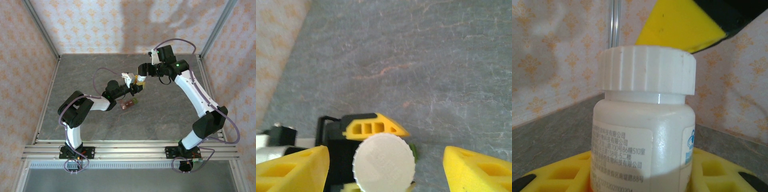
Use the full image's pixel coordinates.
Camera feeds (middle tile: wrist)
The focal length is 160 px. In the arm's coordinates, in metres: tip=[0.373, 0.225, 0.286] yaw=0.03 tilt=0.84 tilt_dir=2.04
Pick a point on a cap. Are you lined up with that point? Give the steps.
Cap: pixel (384, 162)
Spot straight below the gripper: (394, 152)
Gap right in the image ≈ -0.005 m
Gap up in the image ≈ -0.007 m
Image right, in the arm's axes = (cos(yaw), sin(yaw)) = (cos(0.03), sin(0.03)) = (1.000, 0.030)
Image up, in the arm's axes = (-sin(yaw), cos(yaw)) = (-0.030, 1.000)
Move = gap right × image right + gap up × image up = -0.005 × (1.000, 0.030) + (-0.007) × (-0.030, 1.000) = (-0.005, -0.007) m
Target = tip + move = (0.373, 0.225) + (-0.005, -0.007) = (0.368, 0.218) m
Length of the move = √((-0.005)² + (-0.007)²) = 0.009 m
Lined up (within 0.02 m)? 0.009 < 0.02, so yes
